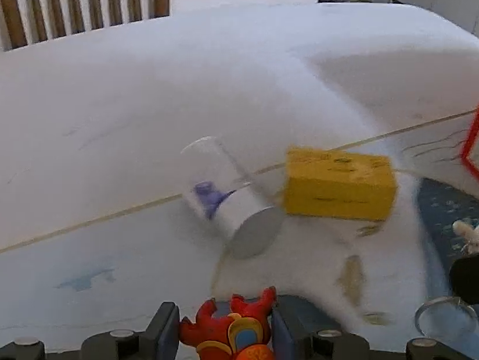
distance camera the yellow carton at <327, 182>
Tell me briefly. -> It's 25.5 centimeters away.
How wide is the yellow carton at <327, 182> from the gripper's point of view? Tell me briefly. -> The yellow carton at <327, 182>: about 4.2 centimeters.
